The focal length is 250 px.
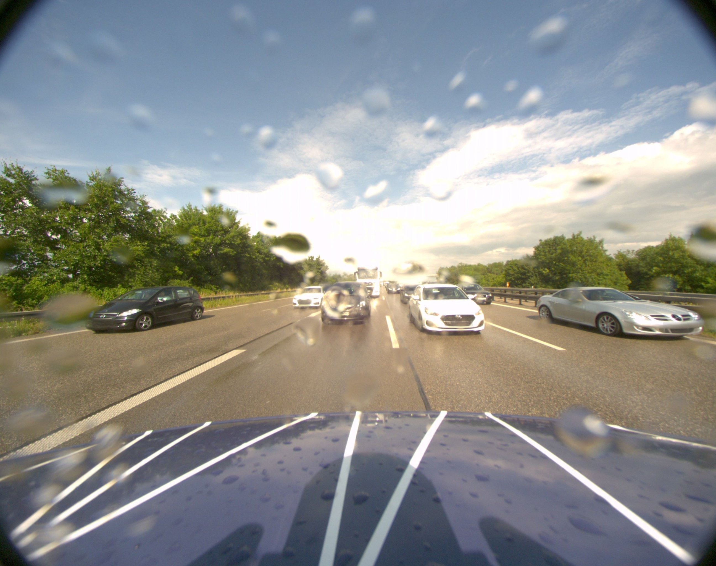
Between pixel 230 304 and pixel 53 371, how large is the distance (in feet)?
52.1

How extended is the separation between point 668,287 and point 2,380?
4929 centimetres

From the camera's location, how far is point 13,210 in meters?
15.4

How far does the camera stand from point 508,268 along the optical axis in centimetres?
6582

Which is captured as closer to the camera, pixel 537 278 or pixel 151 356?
pixel 151 356

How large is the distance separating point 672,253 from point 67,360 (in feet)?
160

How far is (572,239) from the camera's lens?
45703 millimetres

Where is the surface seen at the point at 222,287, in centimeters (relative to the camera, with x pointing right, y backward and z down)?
(-1459, -2680, 18)

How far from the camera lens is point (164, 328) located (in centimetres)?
1001

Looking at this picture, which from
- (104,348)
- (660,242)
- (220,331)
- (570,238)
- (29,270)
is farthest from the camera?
(570,238)

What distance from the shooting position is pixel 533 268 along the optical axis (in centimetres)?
5517

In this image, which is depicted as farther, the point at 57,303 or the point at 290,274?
the point at 290,274

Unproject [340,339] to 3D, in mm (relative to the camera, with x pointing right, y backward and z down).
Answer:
(-561, -7517, 1596)

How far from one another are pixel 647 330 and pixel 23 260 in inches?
1169

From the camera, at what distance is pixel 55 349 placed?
6945mm

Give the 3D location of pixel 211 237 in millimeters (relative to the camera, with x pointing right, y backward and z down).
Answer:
(-13618, -23098, -4397)

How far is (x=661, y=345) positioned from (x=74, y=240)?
86.7ft

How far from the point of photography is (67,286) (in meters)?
13.8

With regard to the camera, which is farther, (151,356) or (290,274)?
(290,274)

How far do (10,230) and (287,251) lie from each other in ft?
85.3

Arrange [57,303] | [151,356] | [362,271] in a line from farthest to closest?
[362,271], [57,303], [151,356]

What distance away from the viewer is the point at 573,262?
4774 cm

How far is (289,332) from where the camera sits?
8701mm
